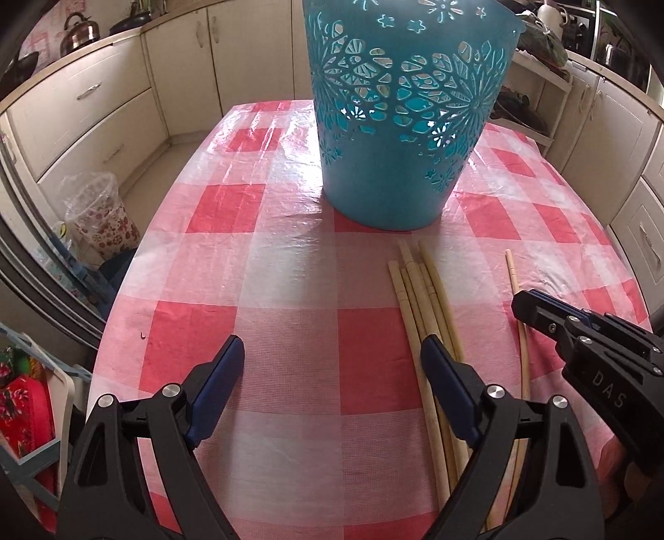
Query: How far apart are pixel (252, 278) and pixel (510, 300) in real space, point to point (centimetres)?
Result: Around 16.9 centimetres, point to point.
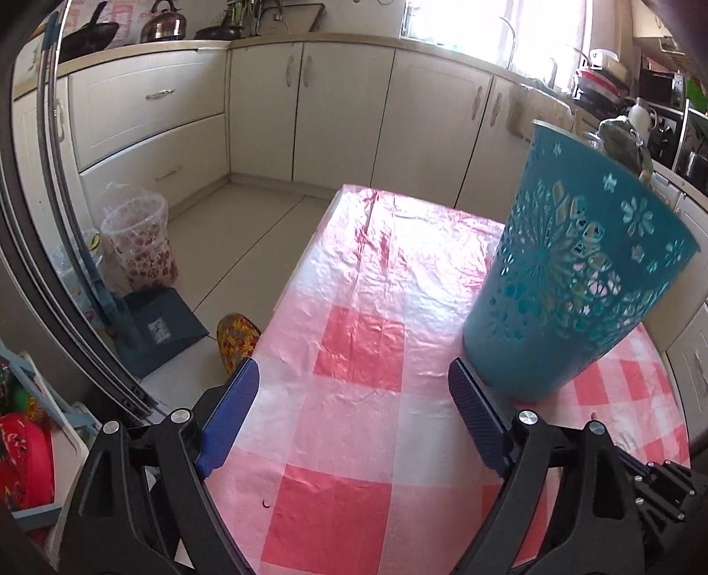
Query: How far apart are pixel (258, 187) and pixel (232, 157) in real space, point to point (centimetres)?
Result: Around 21.6 centimetres, point to point.
